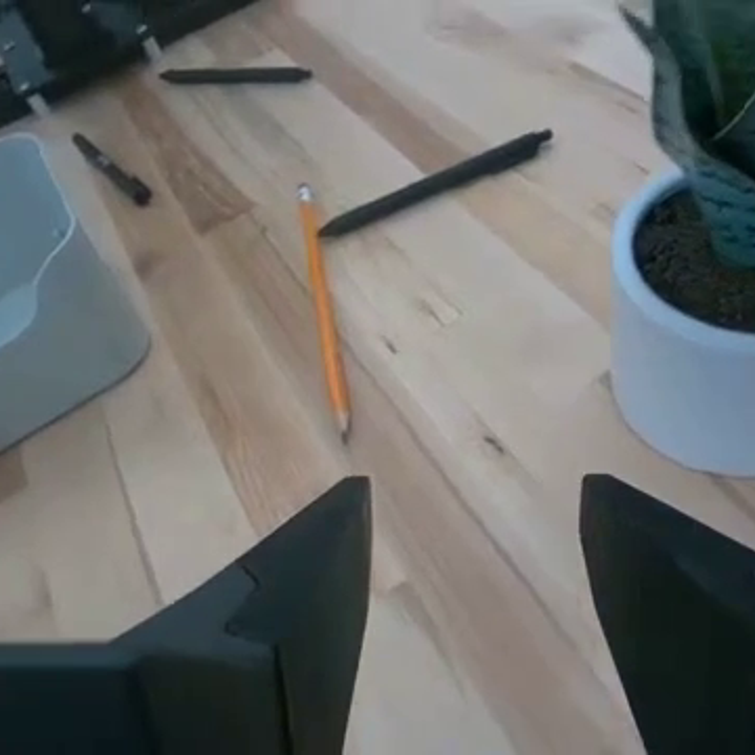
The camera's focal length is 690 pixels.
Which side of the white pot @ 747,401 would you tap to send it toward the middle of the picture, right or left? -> Right
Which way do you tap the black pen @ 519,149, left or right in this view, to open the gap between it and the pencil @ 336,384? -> Right
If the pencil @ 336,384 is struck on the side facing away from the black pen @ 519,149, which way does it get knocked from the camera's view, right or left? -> Right
